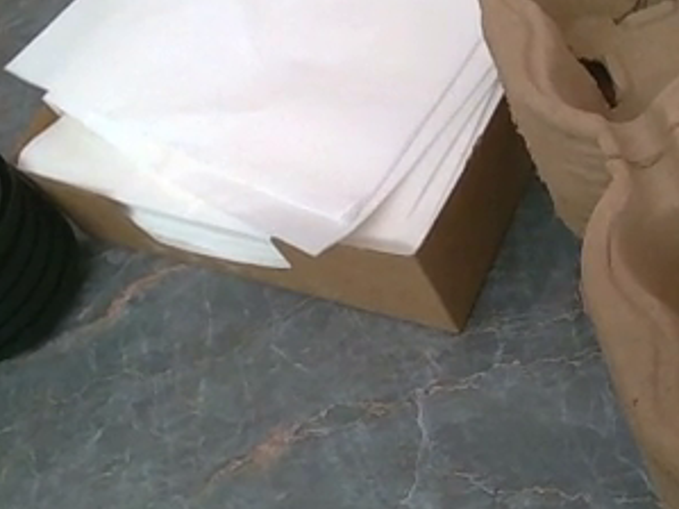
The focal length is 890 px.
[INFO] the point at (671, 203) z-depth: 8.9 inches.
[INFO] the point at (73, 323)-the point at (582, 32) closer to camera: The point at (582, 32).
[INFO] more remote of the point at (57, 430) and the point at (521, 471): The point at (57, 430).
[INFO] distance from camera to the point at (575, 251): 13.5 inches.
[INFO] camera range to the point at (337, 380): 13.9 inches.
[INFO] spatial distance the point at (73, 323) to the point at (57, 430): 2.1 inches.
